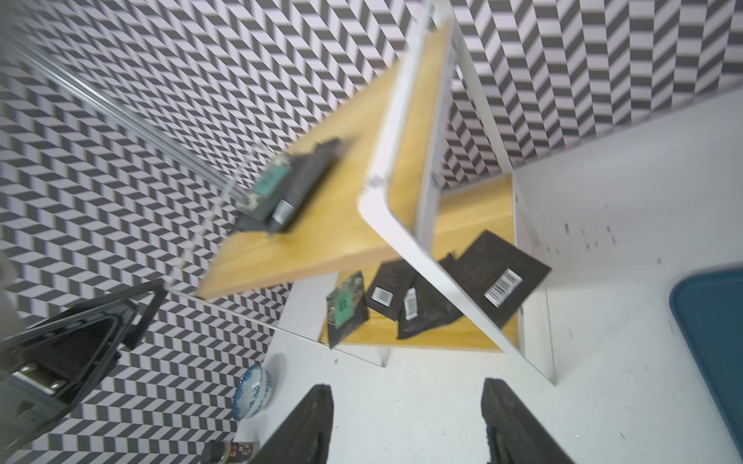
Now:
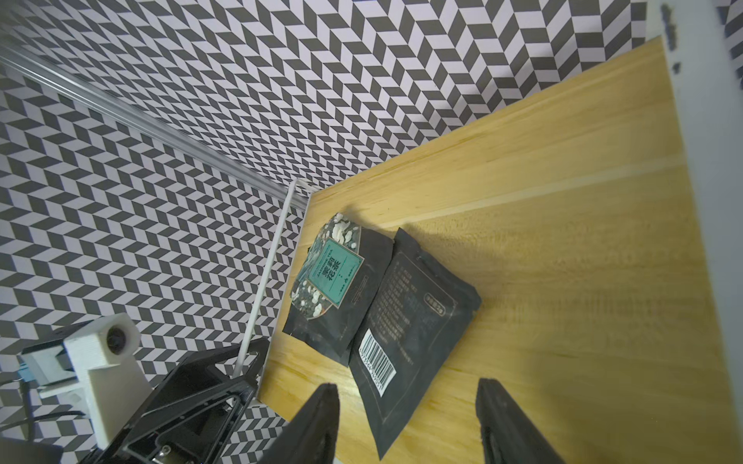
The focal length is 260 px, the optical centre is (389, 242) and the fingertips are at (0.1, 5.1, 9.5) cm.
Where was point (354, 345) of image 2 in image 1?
[271, 212]
